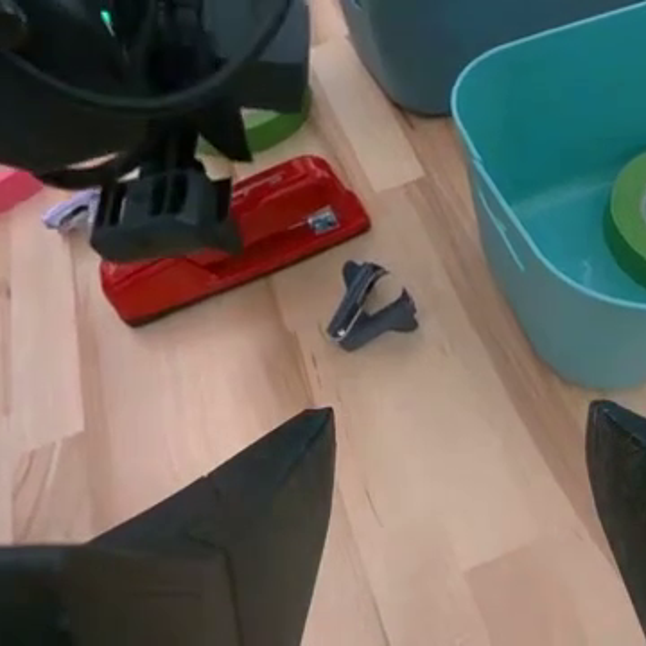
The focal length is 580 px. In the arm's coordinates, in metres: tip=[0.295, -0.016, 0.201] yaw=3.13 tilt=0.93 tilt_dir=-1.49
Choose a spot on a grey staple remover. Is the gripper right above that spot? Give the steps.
Grey staple remover: at (366, 305)
Spot straight below the gripper: (482, 593)
Error right in the image ≈ -0.065 m
Error up in the image ≈ 0.175 m
Image right, in the arm's axes = (cos(yaw), sin(yaw)) = (cos(3.13), sin(3.13)) = (-1.000, 0.012)
Image up, in the arm's axes = (-sin(yaw), cos(yaw)) = (-0.012, -1.000)
Move = error right * image right + error up * image up = -0.065 * (-1.000, 0.012) + 0.175 * (-0.012, -1.000) = (0.063, -0.176) m
New position = tip + move = (0.295, -0.016) + (0.063, -0.176) = (0.358, -0.192) m
Length of the move = sqrt(0.063^2 + (-0.176)^2) = 0.187 m
Lined up (within 0.02 m)? 0.187 >= 0.02, so no
